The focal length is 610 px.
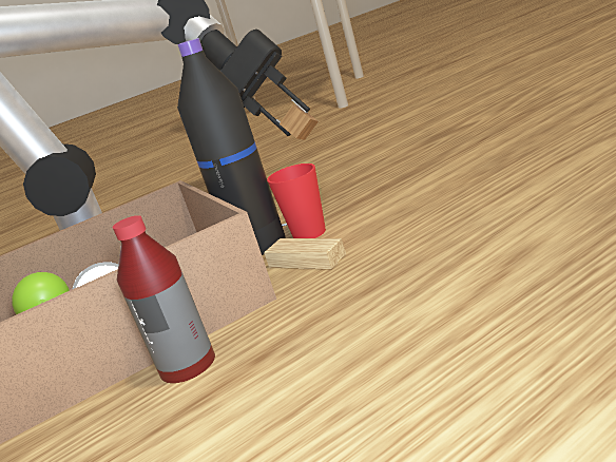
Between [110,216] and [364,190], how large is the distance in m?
0.408

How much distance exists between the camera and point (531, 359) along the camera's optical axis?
1.741ft

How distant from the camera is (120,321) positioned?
0.671 m

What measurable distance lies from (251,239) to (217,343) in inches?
4.96

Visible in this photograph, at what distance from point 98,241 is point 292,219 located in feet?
0.935

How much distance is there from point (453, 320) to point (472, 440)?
0.545 feet

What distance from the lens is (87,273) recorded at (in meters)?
0.693

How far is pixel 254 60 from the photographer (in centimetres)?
99.5

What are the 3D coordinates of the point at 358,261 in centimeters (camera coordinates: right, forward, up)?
(6.4, 79.3, -3.9)

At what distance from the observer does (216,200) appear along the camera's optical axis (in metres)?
0.788

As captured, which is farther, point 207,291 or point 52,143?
point 52,143

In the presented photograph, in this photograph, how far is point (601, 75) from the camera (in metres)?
1.249

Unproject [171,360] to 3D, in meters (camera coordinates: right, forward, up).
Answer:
(-0.143, 0.638, -0.135)

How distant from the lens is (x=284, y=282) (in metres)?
0.797

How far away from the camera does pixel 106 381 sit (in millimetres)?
677
